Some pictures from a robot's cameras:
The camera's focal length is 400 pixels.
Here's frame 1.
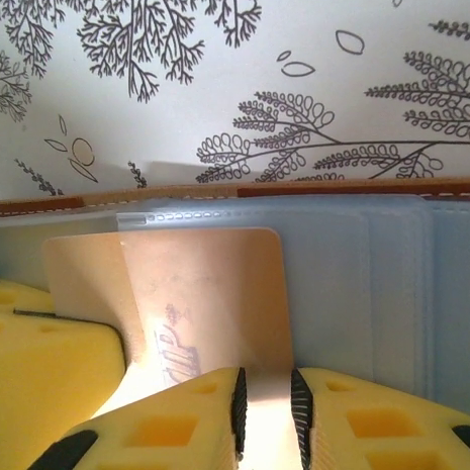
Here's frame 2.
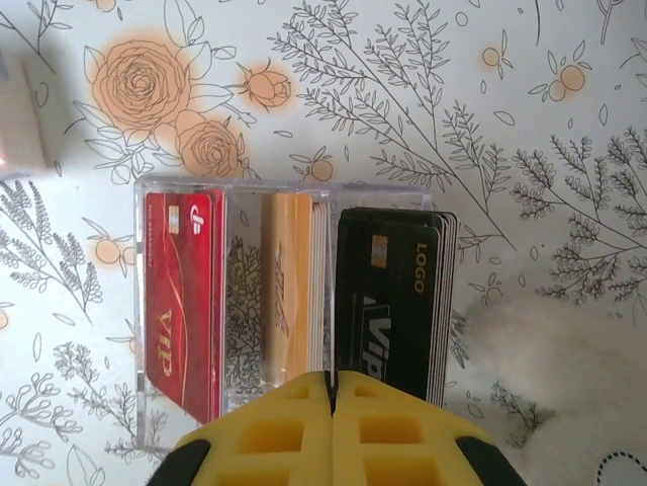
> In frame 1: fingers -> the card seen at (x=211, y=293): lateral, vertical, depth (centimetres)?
1.4 cm left, 2.3 cm up, 0.3 cm forward
